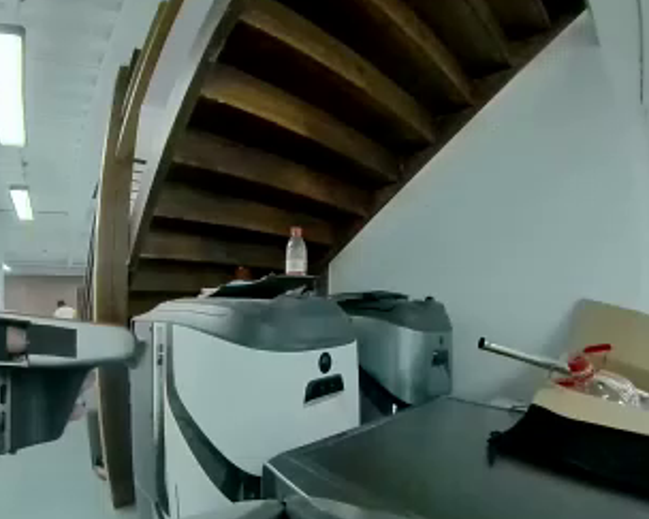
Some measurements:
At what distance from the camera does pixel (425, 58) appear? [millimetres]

1286

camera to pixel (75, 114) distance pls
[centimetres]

212.8

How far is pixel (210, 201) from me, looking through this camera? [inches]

59.1

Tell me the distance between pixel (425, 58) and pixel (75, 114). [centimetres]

249.5

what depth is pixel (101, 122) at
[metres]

2.315

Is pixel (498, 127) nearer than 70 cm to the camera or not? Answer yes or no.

No.

